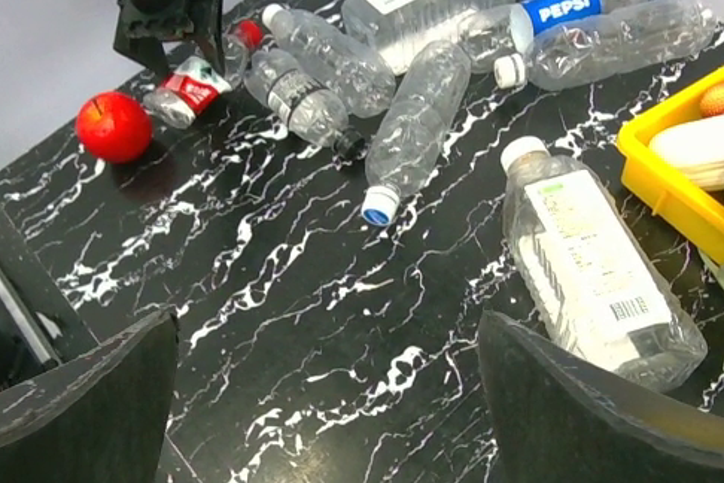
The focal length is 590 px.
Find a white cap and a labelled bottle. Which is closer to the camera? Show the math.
White cap: at (382, 201), depth: about 52.5 cm
Labelled bottle: at (607, 306), depth: about 39.5 cm
Depths: 39.5 < 52.5
Closer to the camera: labelled bottle
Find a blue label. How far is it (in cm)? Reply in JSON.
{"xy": [563, 5], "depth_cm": 59.7}
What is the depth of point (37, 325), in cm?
58.1
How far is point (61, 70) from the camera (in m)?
0.742
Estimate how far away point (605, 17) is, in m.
0.583
